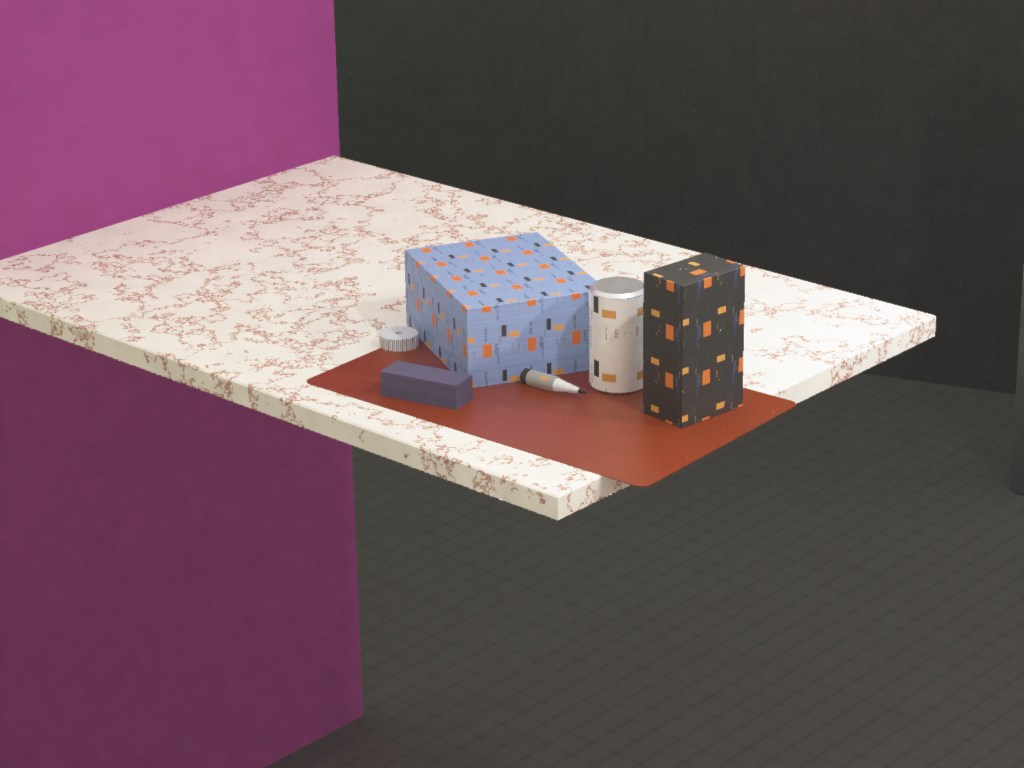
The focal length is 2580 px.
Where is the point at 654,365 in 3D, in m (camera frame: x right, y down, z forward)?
(0.156, -0.020, 2.830)

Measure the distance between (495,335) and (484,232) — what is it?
1.818ft

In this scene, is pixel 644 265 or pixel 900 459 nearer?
pixel 644 265

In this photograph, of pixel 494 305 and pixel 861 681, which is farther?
pixel 861 681

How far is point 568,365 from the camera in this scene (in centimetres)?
297.4

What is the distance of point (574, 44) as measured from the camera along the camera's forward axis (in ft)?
18.05

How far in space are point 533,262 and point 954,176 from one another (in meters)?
2.41

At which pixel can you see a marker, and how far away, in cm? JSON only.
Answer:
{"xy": [547, 382], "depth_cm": 292.1}

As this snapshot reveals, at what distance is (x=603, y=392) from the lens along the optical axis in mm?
2917

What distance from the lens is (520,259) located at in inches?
120.33

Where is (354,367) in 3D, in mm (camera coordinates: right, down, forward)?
(-184, -19, 3007)

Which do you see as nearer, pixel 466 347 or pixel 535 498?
pixel 535 498

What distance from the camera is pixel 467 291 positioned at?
2.96 metres

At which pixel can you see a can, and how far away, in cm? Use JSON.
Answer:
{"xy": [616, 335], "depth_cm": 288.4}

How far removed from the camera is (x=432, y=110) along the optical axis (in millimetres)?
5695

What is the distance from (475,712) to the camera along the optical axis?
416.5cm

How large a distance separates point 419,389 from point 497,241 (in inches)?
11.72

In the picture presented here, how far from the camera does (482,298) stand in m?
2.93

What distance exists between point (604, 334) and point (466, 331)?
0.16 metres
